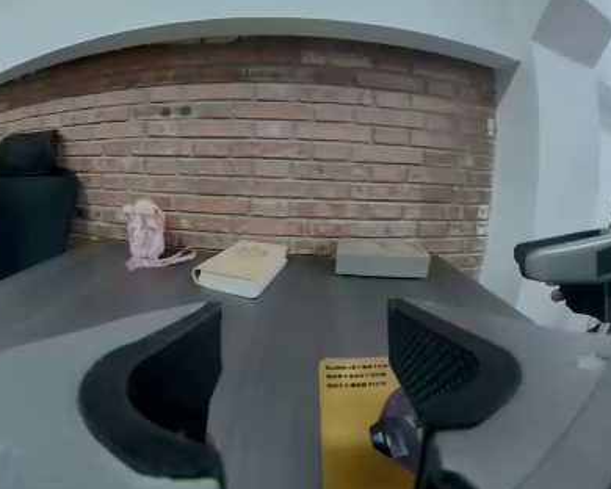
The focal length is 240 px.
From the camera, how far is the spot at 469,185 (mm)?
702 mm
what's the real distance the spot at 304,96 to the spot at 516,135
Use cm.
70.7 cm
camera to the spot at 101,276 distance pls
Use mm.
499 mm
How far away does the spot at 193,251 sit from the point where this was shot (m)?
0.709 m
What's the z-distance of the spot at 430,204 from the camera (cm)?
71.8 cm
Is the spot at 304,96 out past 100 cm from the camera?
no
